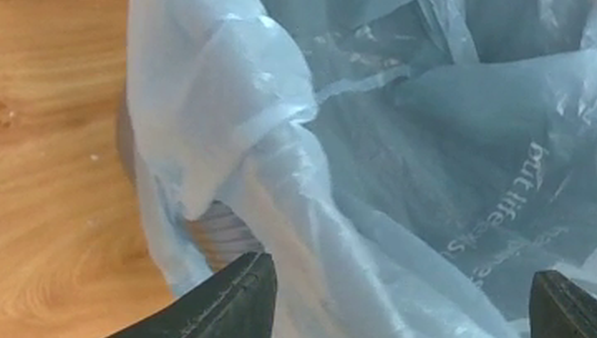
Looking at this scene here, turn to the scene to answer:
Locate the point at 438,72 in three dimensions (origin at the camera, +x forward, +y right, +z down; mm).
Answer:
(408, 82, -56)

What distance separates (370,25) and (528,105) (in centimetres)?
10.3

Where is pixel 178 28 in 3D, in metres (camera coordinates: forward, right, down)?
(0.192, -0.030, -0.036)

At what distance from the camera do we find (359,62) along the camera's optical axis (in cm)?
42.6

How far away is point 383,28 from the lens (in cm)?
41.9

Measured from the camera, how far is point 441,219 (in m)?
0.380

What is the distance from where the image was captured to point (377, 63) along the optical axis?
0.428 metres

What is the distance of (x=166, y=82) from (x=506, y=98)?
236mm

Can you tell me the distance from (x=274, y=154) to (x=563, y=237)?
20.7 cm

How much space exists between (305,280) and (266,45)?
6.0 cm

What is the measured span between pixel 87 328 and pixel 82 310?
0.44 inches

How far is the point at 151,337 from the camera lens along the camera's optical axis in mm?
100

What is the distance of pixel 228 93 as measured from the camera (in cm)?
18.5

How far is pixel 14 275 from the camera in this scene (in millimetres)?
434

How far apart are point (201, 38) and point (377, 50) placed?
0.825 ft

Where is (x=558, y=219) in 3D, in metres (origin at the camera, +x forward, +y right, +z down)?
(0.345, 0.130, 0.025)

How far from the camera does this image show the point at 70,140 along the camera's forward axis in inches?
17.93

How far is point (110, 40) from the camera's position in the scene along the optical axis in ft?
1.551
